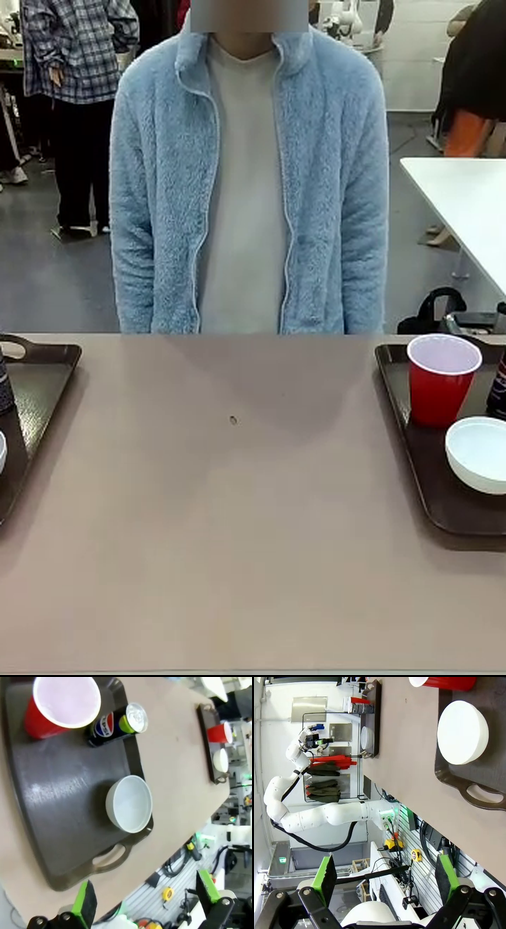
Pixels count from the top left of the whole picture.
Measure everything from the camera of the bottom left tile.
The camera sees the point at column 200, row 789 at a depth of 29 inches.
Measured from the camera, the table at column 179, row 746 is 24 inches away.
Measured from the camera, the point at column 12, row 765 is 10 inches away.
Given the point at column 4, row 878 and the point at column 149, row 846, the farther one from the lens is the point at column 149, row 846.
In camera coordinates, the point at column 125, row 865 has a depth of 17 inches.
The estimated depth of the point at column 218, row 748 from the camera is 36 inches.
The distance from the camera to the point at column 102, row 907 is 15 inches.
